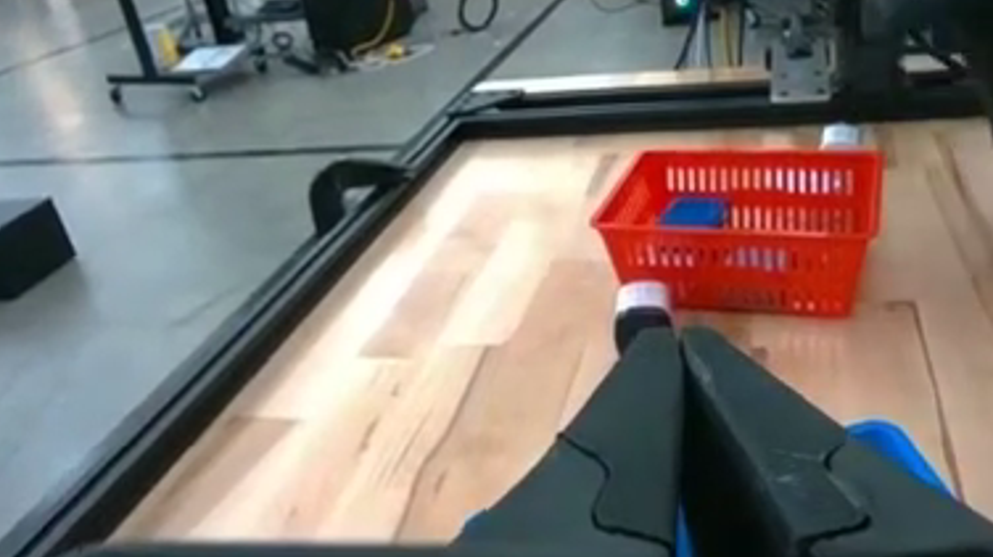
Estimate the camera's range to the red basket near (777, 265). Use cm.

44.8 centimetres

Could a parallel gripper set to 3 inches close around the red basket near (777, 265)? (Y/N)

N

